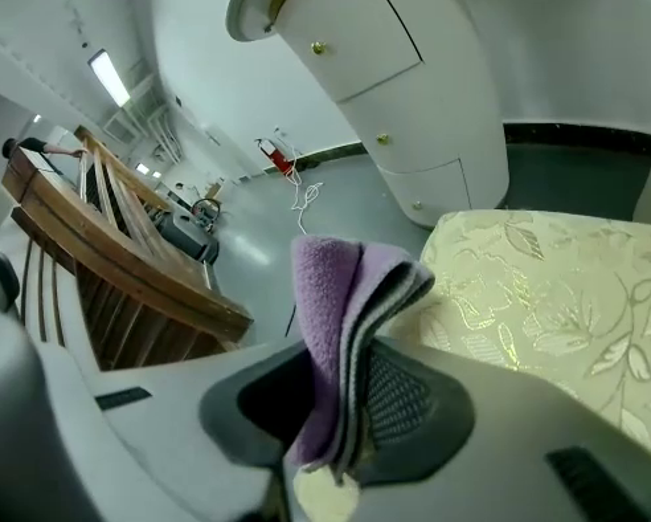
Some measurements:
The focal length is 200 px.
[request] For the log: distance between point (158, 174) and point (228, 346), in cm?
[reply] 560.3 cm.
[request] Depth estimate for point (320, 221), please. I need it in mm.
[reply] 1075 mm.
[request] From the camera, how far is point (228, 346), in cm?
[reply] 93.6 cm.
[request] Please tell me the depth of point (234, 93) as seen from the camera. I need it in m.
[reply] 1.308 m.
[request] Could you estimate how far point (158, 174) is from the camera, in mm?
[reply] 4063 mm.
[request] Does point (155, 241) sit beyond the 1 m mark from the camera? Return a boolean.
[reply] True
